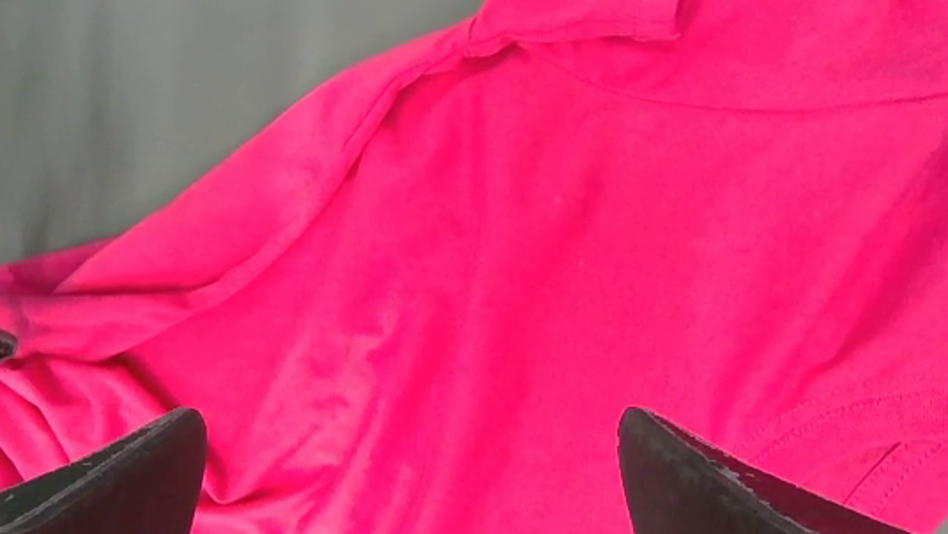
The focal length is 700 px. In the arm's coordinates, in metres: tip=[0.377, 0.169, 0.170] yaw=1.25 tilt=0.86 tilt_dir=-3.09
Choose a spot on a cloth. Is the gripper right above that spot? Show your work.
Cloth: pixel (681, 183)
Going straight down, the gripper lands at: (556, 351)
Offset right in the picture ≈ 0.046 m
Offset up in the picture ≈ 0.067 m
Picture right, in the arm's axes = (cos(yaw), sin(yaw)) = (cos(1.25), sin(1.25)) = (0.315, 0.949)
Picture up, in the arm's axes = (-sin(yaw), cos(yaw)) = (-0.949, 0.315)
Move = offset right × picture right + offset up × picture up = 0.046 × (0.315, 0.949) + 0.067 × (-0.949, 0.315) = (-0.049, 0.065) m
Goal = tip + move = (0.377, 0.169) + (-0.049, 0.065) = (0.328, 0.234) m
Distance to move = √((-0.049)² + 0.065²) = 0.081 m
Lined up (within 0.02 m)? 0.081 ≥ 0.02, so no
